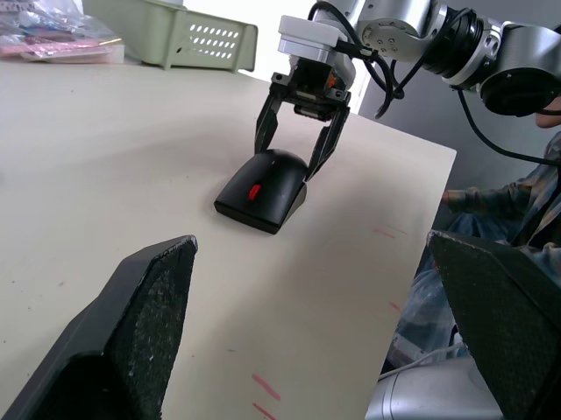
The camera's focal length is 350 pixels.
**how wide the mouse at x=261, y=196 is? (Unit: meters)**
0.061m

